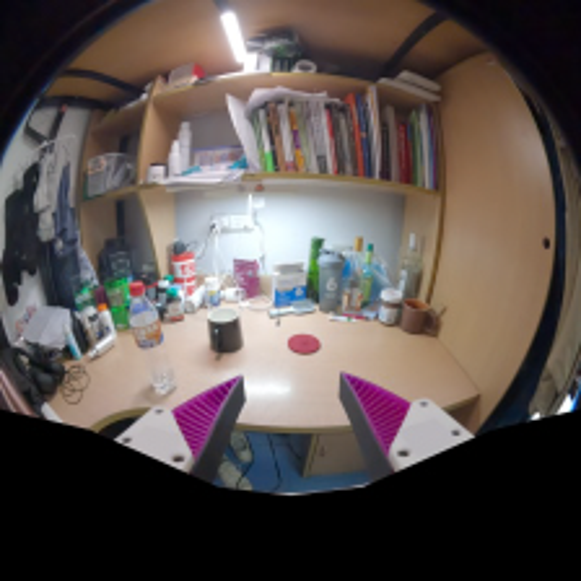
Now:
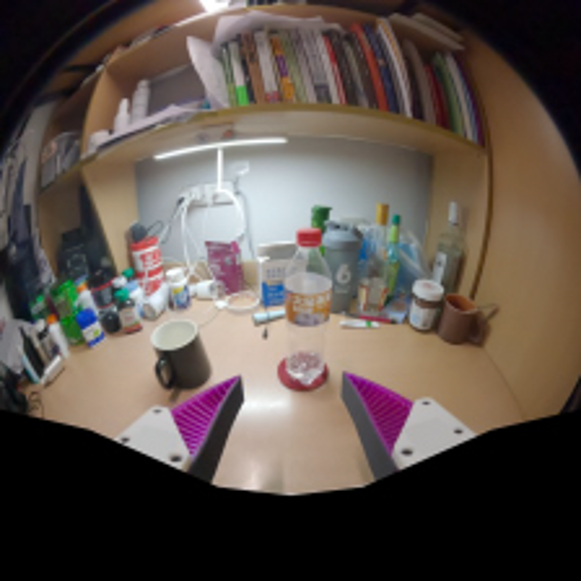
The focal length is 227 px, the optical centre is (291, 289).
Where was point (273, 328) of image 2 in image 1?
[282, 320]
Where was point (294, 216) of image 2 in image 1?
[298, 242]
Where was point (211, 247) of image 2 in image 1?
[237, 263]
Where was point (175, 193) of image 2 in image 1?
[206, 218]
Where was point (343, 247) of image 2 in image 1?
[331, 266]
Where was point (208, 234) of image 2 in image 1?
[234, 253]
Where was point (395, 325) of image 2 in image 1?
[368, 321]
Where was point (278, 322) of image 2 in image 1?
[286, 317]
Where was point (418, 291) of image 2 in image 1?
[384, 297]
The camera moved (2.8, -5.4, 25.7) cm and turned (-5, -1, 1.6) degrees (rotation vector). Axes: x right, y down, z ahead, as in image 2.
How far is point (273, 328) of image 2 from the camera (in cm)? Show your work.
Same point in image 1: (282, 320)
Lens distortion: small
With the camera's turn undone = (282, 320) rotated by (5, 1, -1.6) degrees = (287, 300)
Disparity in y = 300 − 328 = -28 px
Pixels from centre = 300 − 289 = 11 px
Depth = (focal length × move down − pixels from centre × move ahead) ÷ disparity = (227 × (-5.4) − 11 × 25.7) ÷ (-28) = (-1225.8 − 282.7) ÷ (-28) = -1508.5 ÷ (-28) = 53.9 cm
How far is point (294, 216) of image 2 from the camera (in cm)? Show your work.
Same point in image 1: (298, 242)
Lens distortion: small
With the camera's turn undone = (298, 242) rotated by (5, 1, -1.6) degrees = (301, 221)
Disparity in x = 301 − 294 = 7 px, too small to triangulate
Depth ≈ 76.2 cm
